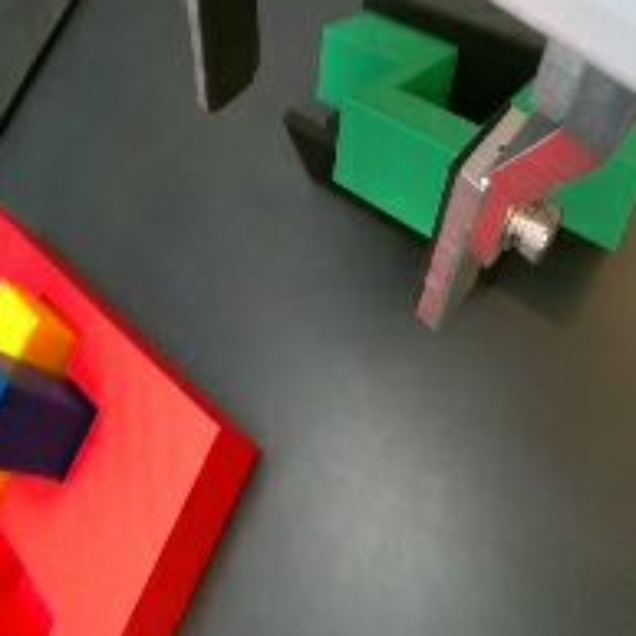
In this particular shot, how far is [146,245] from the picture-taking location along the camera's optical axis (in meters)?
0.346

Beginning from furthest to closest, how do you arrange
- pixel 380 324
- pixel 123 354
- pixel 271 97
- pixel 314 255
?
pixel 271 97, pixel 314 255, pixel 380 324, pixel 123 354

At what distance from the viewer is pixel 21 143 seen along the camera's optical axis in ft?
1.340

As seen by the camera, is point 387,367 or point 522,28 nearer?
point 387,367

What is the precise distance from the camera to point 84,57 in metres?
0.412

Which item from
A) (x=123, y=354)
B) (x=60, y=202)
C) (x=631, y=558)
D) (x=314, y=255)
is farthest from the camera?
(x=60, y=202)

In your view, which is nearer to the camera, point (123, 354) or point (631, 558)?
point (631, 558)

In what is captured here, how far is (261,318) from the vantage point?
30.8cm

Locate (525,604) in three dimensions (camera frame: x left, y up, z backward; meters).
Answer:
(-0.092, -0.095, -0.238)

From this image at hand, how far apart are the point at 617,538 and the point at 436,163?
14.8cm

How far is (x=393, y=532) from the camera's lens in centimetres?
26.0

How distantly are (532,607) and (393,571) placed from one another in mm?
61

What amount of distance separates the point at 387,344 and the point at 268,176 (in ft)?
0.380

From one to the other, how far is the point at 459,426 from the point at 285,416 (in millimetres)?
93

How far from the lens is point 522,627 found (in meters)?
0.236

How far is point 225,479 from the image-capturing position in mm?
263

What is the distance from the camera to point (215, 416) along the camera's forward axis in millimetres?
264

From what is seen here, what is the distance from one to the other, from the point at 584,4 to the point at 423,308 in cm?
8.0

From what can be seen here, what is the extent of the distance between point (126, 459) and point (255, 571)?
3.18 inches

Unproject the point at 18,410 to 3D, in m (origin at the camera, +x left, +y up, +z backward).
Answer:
(0.131, -0.031, -0.220)

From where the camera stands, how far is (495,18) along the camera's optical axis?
12.27 inches

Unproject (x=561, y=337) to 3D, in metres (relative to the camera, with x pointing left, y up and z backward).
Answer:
(-0.120, -0.007, -0.260)

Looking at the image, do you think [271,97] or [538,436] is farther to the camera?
[271,97]
